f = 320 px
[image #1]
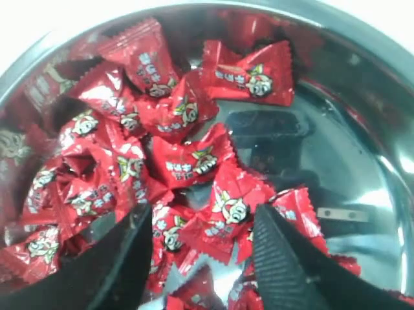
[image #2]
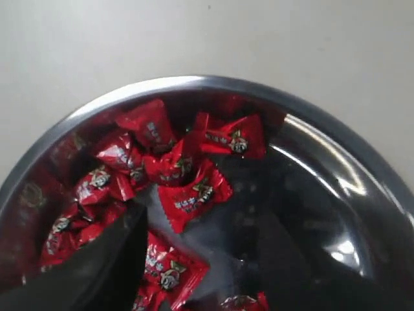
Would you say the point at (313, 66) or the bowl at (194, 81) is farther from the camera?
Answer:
The point at (313, 66)
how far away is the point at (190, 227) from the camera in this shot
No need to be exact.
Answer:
7 in
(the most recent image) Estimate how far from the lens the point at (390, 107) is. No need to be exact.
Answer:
7 in
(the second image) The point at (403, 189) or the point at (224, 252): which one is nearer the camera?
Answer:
The point at (403, 189)
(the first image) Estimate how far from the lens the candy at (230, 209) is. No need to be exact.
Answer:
5 in
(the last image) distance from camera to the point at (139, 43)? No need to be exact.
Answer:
8 in
